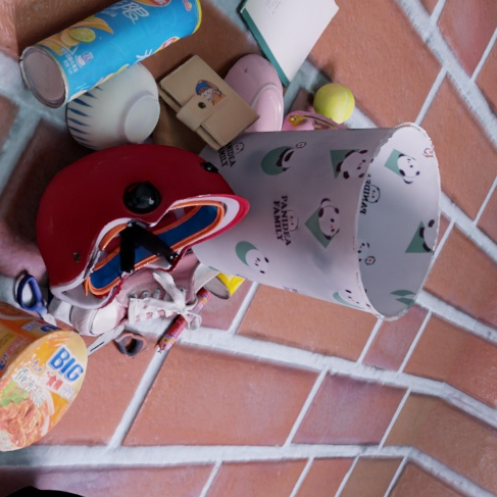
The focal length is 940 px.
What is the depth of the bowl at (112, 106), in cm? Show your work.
Edges: (70, 135), (157, 85)
True size ≈ 11.4 cm
Size in the image = √((157 - 70)² + (135 - 85)²) = 100 px
Depth = focal length × true size / size in the image = 940 × 11.4 / 100 = 107.2 cm
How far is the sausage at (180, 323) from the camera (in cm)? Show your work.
Edges: (207, 290), (157, 350)
True size ≈ 12.1 cm
Size in the image = √((207 - 157)² + (350 - 290)²) = 78 px
Depth = focal length × true size / size in the image = 940 × 12.1 / 78 = 145.8 cm
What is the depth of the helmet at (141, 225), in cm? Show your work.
Edges: (52, 294), (243, 197)
True size ≈ 24.1 cm
Size in the image = √((243 - 52)² + (294 - 197)²) = 214 px
Depth = focal length × true size / size in the image = 940 × 24.1 / 214 = 105.9 cm
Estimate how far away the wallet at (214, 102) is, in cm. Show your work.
Edges: (172, 70), (239, 135)
True size ≈ 11.5 cm
Size in the image = √((239 - 172)² + (135 - 70)²) = 93 px
Depth = focal length × true size / size in the image = 940 × 11.5 / 93 = 116.2 cm
